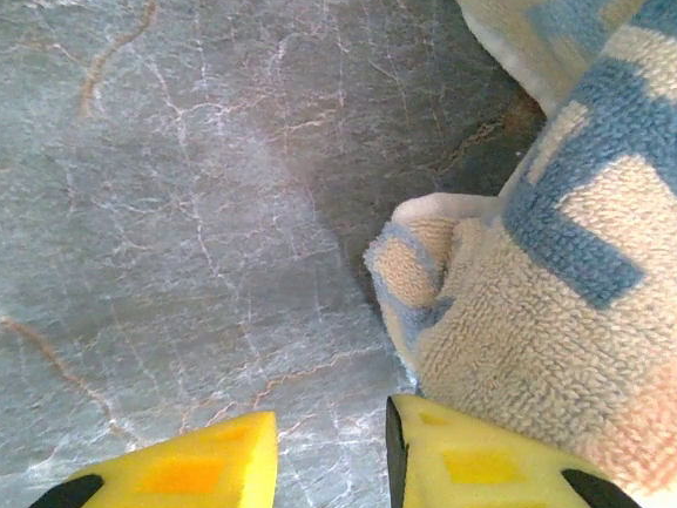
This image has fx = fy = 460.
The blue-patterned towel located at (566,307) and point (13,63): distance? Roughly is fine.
12 cm
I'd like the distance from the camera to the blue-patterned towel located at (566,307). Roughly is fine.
9 cm
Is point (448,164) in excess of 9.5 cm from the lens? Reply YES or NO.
YES
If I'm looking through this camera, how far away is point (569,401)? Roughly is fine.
8 cm
